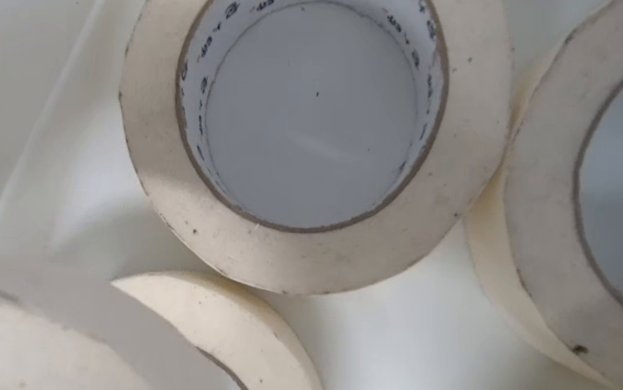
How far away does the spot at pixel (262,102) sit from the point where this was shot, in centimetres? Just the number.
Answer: 20.5
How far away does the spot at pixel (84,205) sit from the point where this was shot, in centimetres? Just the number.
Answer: 19.5
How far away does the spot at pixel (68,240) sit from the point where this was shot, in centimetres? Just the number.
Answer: 19.3
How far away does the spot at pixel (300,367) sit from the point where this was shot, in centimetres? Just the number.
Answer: 15.9
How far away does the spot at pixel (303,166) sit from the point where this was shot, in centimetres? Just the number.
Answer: 20.1
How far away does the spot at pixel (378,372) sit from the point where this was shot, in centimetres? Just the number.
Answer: 19.2
